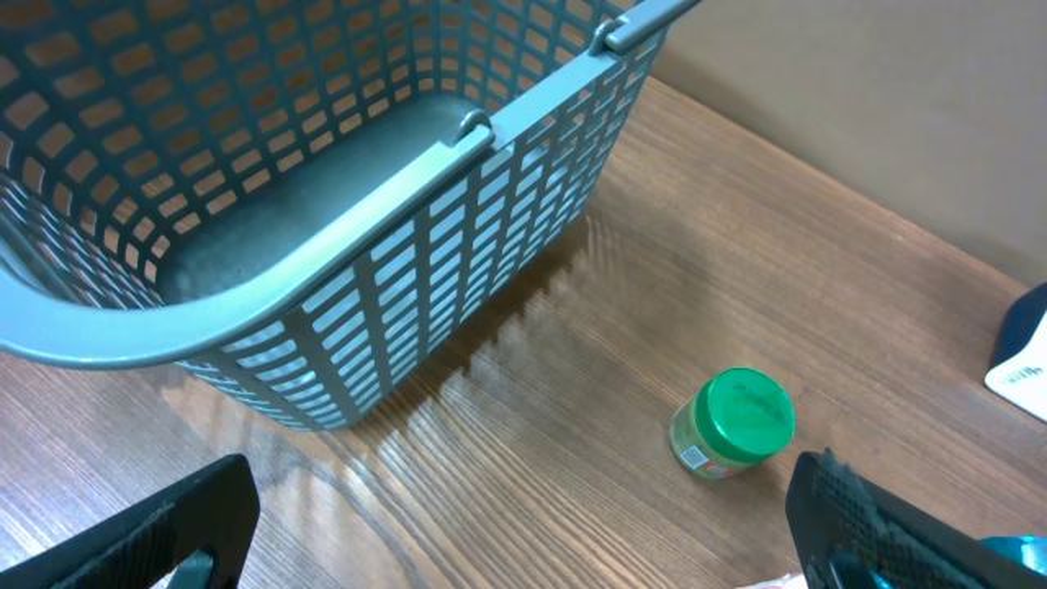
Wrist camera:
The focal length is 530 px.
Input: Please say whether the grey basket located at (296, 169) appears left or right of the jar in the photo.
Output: Left.
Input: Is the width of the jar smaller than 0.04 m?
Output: No.
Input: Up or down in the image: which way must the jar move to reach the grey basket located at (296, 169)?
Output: Up.
